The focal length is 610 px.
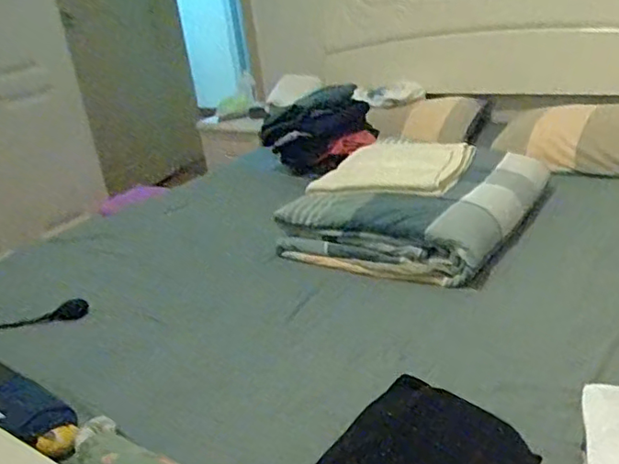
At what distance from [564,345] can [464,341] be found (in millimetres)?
168

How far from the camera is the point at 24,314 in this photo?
4.322 ft

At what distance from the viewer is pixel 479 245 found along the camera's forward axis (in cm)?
132.6

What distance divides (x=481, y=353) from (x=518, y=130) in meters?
1.326

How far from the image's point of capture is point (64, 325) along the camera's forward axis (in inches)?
52.11

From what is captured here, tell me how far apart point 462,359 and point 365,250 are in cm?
42.3

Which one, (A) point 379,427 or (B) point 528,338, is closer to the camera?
(A) point 379,427

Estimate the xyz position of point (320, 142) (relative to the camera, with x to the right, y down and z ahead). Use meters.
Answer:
(0.037, -0.311, 2.107)

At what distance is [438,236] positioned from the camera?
51.68 inches

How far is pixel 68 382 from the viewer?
1.327m

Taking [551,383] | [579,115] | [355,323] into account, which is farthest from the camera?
[579,115]

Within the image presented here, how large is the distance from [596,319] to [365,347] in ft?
1.383

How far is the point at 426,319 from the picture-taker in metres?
1.182

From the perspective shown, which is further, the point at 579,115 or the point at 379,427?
the point at 579,115

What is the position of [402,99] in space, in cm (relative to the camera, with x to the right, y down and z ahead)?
(39.6, -56.4, 258.0)

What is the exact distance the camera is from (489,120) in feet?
8.691

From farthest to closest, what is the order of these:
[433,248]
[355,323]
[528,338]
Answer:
1. [433,248]
2. [355,323]
3. [528,338]

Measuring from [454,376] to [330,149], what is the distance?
1256mm

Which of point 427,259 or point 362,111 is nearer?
point 427,259

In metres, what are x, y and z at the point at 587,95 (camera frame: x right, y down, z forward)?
(1.084, -0.532, 2.369)

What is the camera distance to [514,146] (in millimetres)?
2137

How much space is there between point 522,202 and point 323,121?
803 mm

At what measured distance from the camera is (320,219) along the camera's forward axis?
153.8 centimetres
